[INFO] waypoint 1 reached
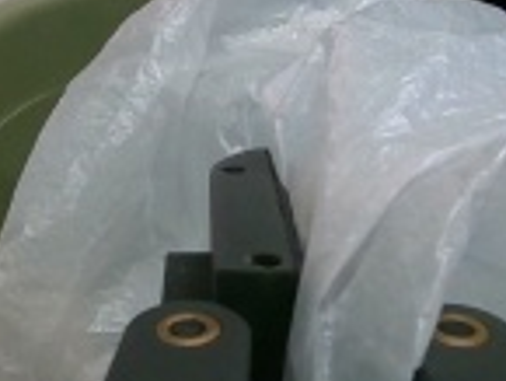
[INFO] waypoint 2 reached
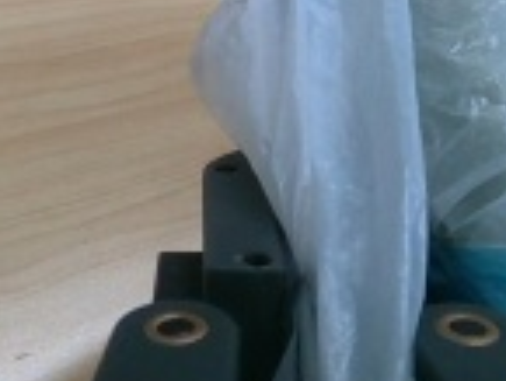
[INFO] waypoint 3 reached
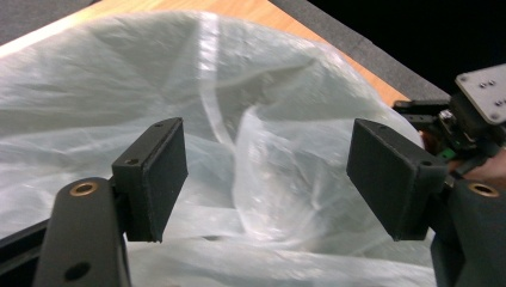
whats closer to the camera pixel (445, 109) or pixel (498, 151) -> pixel (498, 151)
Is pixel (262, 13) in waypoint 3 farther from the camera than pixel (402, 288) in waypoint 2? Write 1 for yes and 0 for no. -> 1
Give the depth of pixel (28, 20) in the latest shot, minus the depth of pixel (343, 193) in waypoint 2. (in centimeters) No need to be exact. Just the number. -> 99
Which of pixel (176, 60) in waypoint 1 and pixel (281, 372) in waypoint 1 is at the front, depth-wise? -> pixel (281, 372) in waypoint 1
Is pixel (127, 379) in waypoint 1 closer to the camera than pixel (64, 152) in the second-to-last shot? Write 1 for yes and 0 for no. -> 1
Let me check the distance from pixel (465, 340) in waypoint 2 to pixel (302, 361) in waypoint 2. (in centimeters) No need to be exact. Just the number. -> 2
